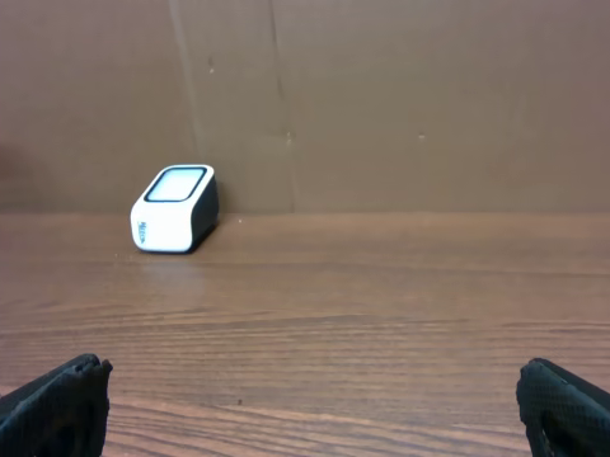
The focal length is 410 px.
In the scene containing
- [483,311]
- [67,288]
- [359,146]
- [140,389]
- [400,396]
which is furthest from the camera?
[359,146]

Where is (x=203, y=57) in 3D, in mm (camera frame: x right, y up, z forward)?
(-143, 243, 589)

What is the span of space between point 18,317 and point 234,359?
27.0 cm

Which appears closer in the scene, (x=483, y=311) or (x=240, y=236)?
(x=483, y=311)

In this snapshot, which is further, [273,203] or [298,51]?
[273,203]

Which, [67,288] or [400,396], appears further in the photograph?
[67,288]

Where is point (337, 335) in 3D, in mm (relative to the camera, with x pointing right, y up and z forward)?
(31, -100, 384)

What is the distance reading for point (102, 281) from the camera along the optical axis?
20.39 inches

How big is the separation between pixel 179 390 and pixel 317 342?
123mm

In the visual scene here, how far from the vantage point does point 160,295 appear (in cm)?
47.7

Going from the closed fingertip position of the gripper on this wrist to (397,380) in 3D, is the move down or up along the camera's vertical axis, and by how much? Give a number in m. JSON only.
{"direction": "down", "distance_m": 0.087}

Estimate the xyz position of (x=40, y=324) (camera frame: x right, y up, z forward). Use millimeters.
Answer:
(-282, -102, 449)

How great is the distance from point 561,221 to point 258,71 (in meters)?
0.465

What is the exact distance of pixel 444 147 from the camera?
22.35 inches

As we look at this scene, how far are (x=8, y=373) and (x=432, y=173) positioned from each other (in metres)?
0.540

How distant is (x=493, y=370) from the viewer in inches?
12.83

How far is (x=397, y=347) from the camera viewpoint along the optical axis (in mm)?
362

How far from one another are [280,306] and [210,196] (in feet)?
0.766

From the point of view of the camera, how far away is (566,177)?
54.8 cm

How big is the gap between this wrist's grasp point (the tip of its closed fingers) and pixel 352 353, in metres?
0.278

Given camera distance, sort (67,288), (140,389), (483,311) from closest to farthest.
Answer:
(140,389) → (483,311) → (67,288)

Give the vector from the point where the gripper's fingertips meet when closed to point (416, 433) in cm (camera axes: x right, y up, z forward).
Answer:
(7.4, -10.8, 18.8)

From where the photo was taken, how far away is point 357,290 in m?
0.447

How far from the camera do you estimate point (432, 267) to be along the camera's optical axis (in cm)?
47.2

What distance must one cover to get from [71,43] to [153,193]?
27.2cm

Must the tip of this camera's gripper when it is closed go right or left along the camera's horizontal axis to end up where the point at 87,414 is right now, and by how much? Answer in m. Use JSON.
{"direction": "left", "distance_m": 0.050}

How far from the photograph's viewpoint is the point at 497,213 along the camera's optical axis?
0.580 m
